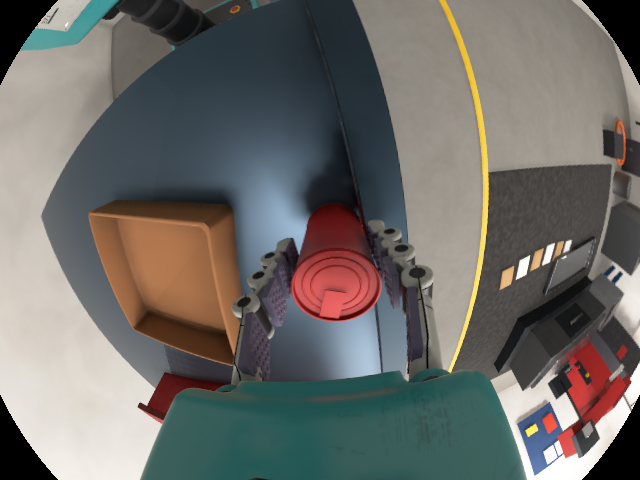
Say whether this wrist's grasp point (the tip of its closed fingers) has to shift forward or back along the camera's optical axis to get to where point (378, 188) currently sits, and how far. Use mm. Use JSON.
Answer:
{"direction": "forward", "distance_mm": 22}

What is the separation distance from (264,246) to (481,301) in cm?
188.3

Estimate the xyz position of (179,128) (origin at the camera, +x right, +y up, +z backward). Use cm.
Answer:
(-15.4, 12.3, -17.8)

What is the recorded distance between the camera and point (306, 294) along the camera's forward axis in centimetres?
13.8

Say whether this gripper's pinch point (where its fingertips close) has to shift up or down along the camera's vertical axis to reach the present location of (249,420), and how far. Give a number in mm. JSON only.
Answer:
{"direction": "down", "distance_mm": 29}

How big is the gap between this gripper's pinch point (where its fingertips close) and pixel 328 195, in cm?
7.8

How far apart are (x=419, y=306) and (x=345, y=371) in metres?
0.34

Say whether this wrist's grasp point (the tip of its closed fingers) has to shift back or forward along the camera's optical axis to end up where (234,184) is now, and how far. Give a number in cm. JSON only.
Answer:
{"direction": "forward", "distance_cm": 5.5}

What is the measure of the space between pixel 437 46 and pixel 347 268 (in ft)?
4.48

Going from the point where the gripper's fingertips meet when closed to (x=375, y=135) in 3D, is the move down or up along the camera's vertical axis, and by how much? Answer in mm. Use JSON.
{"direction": "up", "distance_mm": 93}

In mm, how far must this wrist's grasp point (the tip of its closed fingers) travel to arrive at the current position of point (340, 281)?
24

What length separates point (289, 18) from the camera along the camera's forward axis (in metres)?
0.13

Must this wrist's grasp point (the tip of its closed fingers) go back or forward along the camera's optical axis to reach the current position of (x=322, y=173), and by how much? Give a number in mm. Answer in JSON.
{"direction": "forward", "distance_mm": 48}

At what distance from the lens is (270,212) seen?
216 millimetres

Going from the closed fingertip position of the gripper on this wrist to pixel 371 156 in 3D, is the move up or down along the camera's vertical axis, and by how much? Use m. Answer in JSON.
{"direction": "up", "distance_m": 0.077}

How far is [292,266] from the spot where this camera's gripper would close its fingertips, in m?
0.03

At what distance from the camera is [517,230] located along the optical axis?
3.619 feet

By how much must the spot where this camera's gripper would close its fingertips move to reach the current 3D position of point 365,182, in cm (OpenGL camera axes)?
(2.9, 5.7, -2.1)

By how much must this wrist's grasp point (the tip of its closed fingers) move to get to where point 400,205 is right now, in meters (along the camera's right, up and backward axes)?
(0.062, 0.040, -0.027)

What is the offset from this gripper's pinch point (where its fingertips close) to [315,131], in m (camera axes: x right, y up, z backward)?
(-0.012, 0.110, -0.031)
